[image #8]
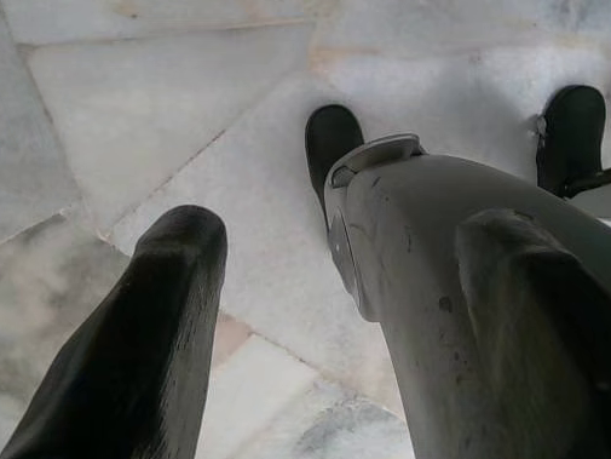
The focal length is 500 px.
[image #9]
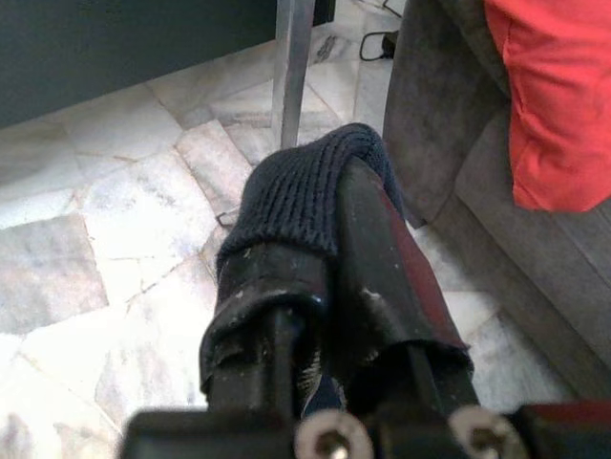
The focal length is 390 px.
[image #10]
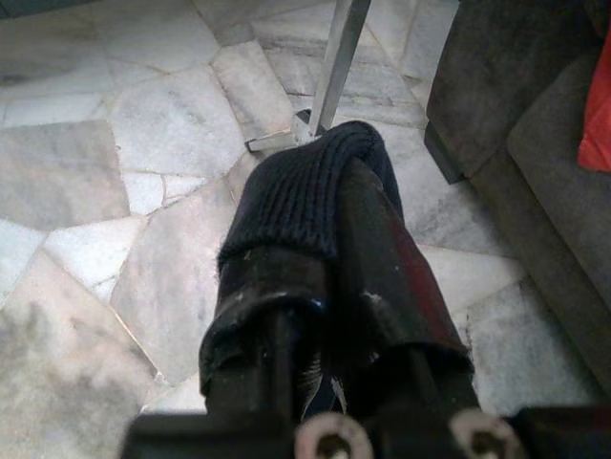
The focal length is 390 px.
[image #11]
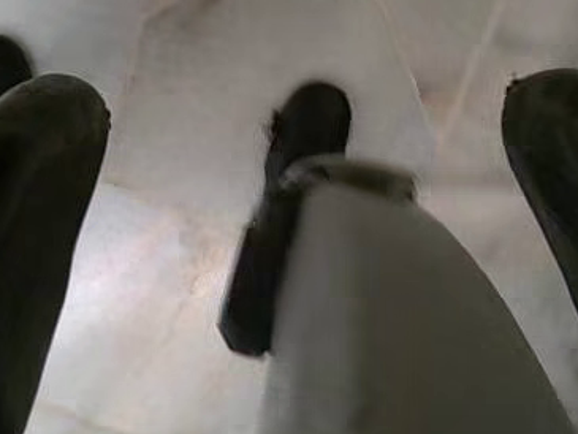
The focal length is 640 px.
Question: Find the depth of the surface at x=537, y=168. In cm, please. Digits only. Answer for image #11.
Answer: 9.5

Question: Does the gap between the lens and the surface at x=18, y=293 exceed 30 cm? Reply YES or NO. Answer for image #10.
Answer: YES.

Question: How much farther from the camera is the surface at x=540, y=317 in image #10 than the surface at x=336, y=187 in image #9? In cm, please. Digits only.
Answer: 63.9

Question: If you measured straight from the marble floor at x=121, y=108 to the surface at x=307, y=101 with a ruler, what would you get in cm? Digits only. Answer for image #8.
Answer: 21.7

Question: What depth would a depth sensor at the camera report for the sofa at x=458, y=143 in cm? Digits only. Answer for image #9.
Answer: 57.7

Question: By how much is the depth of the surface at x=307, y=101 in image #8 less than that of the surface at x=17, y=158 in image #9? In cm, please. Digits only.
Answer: 34.9

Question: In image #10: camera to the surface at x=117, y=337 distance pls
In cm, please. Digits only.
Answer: 66.4

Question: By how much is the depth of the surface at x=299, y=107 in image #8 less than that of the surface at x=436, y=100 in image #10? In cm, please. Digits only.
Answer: 15.4

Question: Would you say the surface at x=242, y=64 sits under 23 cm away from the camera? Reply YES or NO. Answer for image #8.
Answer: NO.

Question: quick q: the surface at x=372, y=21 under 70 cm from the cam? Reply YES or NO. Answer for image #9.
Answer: NO.

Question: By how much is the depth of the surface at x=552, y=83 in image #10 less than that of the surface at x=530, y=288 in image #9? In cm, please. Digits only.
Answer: 9.0

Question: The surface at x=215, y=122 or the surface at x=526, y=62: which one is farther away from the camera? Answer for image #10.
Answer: surface at x=215, y=122

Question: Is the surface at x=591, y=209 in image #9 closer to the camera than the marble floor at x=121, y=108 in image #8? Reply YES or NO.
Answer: YES.

